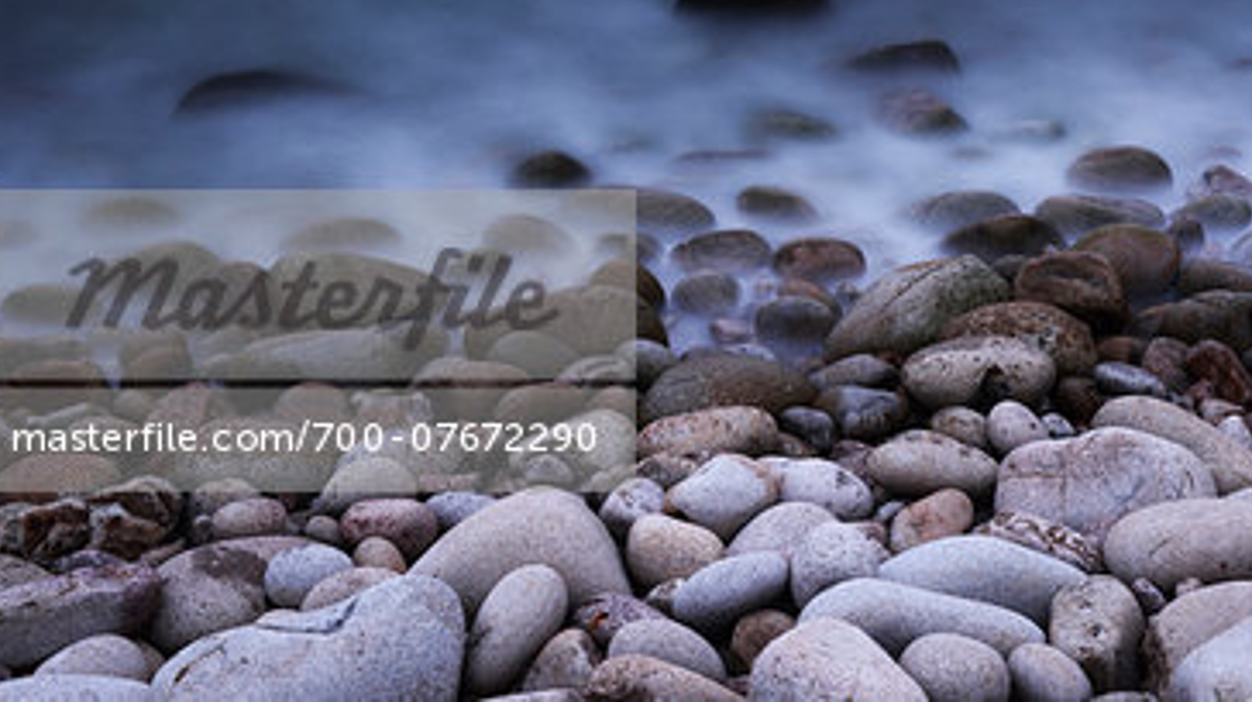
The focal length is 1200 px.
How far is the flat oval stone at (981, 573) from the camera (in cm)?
212.9
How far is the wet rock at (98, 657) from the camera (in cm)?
194.0
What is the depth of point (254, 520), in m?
2.463
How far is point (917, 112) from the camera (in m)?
5.078
